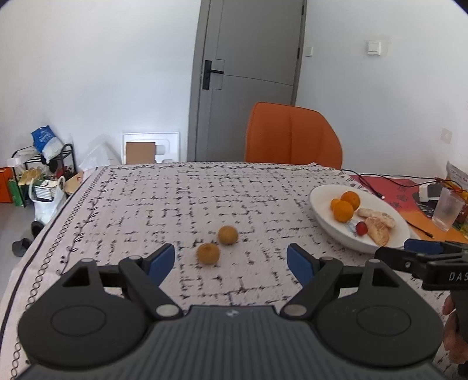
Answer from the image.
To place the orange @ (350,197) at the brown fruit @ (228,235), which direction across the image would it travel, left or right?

left

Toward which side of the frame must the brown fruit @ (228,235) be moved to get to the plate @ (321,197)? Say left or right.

right

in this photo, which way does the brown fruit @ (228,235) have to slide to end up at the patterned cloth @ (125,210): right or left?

left

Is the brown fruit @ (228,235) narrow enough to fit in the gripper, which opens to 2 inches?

yep

